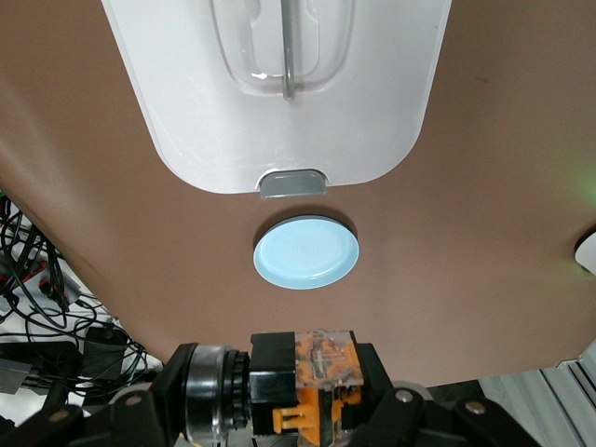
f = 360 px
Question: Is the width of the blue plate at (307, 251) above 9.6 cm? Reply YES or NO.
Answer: YES

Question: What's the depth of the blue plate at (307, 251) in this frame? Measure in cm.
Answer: 64.8

